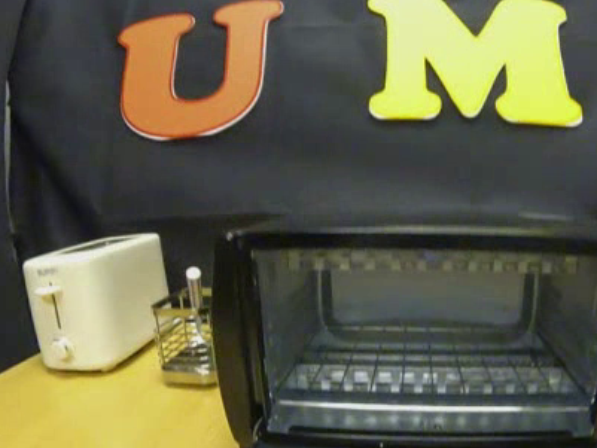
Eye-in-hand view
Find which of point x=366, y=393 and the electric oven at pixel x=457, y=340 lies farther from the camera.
electric oven at pixel x=457, y=340
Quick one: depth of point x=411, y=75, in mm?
676
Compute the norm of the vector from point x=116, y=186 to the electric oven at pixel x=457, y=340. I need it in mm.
615
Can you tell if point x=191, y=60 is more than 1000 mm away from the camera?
No
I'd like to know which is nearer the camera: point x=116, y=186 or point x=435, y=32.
point x=435, y=32
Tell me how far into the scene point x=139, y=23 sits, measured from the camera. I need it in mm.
788
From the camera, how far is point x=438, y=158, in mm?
661
